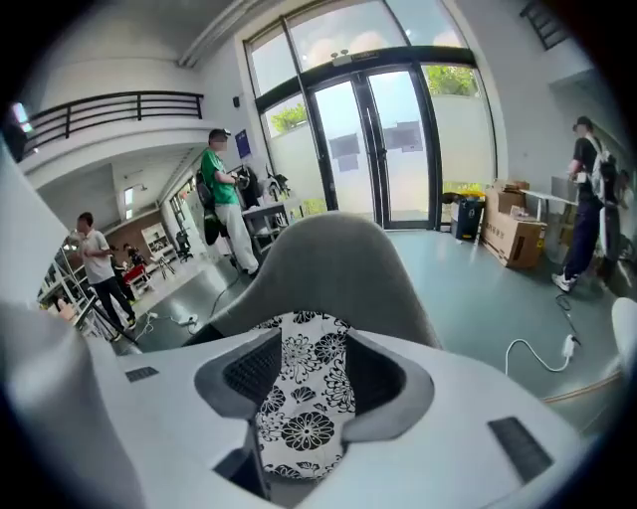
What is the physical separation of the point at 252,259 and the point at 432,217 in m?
2.512

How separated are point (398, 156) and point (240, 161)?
256.0cm

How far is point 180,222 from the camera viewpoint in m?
4.453

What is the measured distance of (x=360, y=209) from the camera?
2.259 metres

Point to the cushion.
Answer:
(298, 427)

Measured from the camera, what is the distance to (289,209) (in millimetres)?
1593

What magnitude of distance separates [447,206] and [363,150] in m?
1.398

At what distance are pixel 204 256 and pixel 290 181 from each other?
3.572 metres

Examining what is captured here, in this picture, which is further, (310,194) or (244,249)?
(310,194)

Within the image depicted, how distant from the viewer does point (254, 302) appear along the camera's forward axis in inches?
14.16

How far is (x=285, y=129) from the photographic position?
2041 millimetres

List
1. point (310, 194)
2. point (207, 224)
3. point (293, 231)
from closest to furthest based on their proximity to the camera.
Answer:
point (293, 231), point (207, 224), point (310, 194)

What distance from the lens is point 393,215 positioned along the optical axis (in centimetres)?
208.1

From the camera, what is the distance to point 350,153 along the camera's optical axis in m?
1.903

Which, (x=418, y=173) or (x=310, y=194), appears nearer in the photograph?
(x=418, y=173)

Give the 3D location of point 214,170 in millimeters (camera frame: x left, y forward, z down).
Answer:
(1052, 1257, -894)

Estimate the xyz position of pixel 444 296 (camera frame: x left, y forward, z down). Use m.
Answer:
(-0.970, 0.913, 0.305)

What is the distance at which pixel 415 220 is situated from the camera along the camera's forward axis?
76.98 inches
